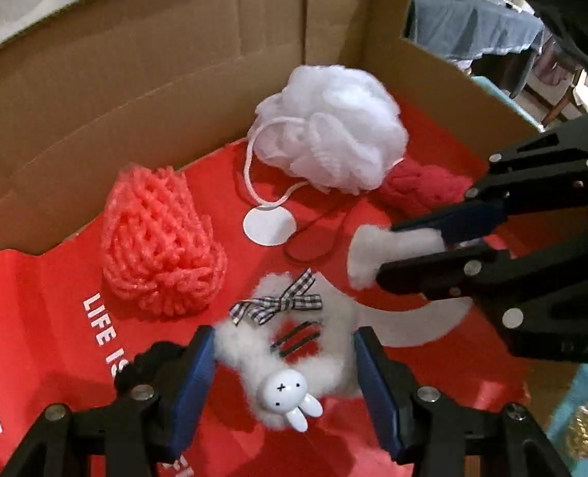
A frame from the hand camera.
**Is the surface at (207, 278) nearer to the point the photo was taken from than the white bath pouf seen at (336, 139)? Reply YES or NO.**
YES.

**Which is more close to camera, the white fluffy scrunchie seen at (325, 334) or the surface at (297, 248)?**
The white fluffy scrunchie seen at (325, 334).

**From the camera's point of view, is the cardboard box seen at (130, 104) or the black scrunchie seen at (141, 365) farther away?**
The cardboard box.

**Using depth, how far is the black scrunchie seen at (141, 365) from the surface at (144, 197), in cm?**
~7.6 centimetres.

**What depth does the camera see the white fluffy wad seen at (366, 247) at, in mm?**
~142 millimetres.

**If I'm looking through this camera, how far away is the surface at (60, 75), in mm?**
~107 millimetres.

